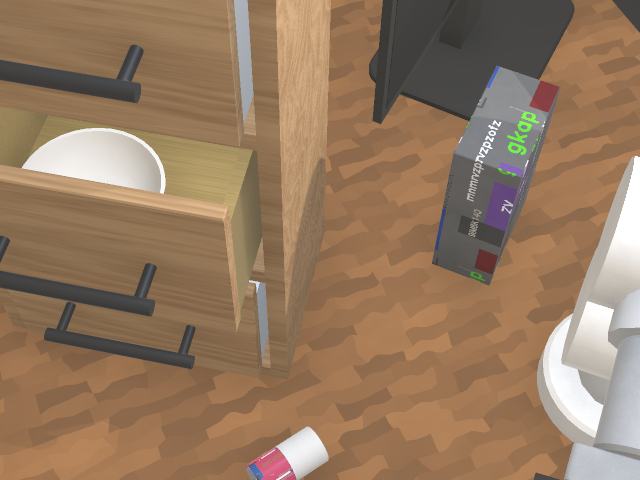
What's the camera depth reading for the box at (x=493, y=173)? Give it in millimeters.

816 mm.

In three-dimensional space, how far apart are the point at (x=214, y=237) and the box at (x=493, y=173)? Give it in millimeters.

289 mm.

I'd like the distance from the camera to the point at (x=541, y=18). Give it in millimeters.

1126 mm.

Check if the point at (x=504, y=127) is closer to camera than the point at (x=214, y=237). True or false?

False.

Distance of the point at (x=445, y=284) from the lens? Give it in millimeters.

946 mm.

